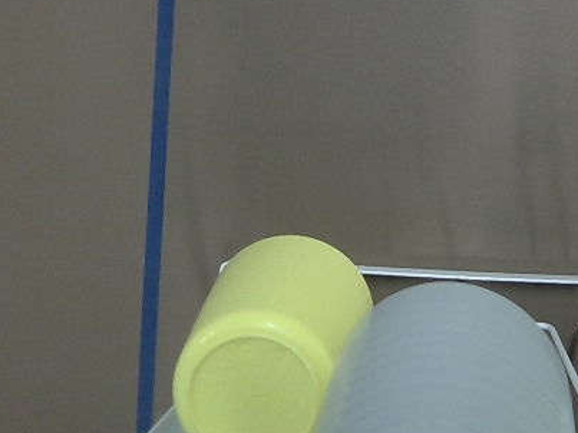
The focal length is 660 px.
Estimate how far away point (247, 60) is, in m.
0.387
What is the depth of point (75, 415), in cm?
39.6
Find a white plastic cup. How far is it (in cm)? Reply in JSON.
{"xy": [449, 400], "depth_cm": 15.0}
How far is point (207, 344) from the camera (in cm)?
22.3
